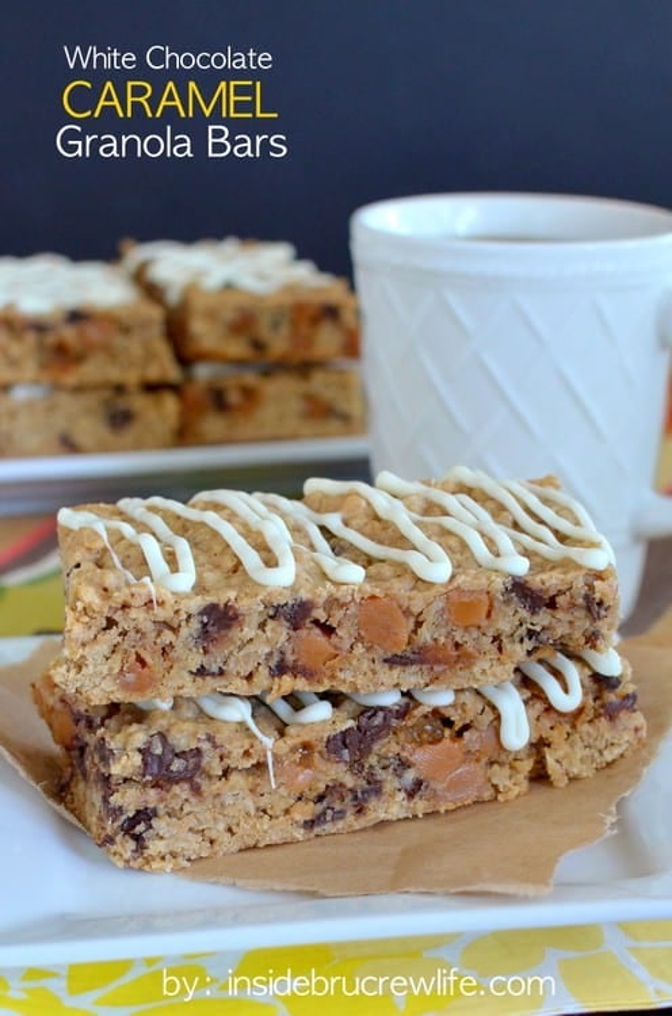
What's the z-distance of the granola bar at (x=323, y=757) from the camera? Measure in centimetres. 34.0
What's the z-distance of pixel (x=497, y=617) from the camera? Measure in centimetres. 33.9
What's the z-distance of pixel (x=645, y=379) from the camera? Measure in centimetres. 45.4
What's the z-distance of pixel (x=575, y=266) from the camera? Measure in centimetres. 43.7
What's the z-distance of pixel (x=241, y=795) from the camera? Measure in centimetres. 33.8
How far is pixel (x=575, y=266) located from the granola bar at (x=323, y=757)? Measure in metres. 0.141
